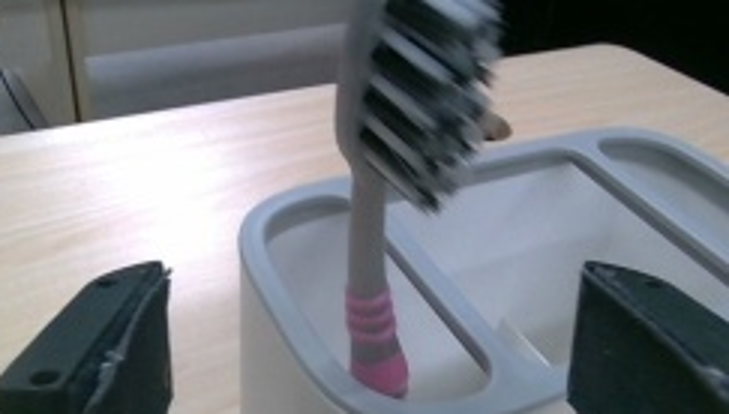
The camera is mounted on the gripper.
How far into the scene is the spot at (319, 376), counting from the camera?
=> 0.116 metres
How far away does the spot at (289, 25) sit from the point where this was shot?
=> 1.675 metres
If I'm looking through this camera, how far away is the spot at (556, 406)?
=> 0.124 metres
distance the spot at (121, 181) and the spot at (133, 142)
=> 0.042 metres
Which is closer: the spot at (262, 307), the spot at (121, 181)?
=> the spot at (262, 307)
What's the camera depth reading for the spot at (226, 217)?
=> 0.335 metres
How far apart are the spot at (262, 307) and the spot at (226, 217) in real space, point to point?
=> 0.210 metres
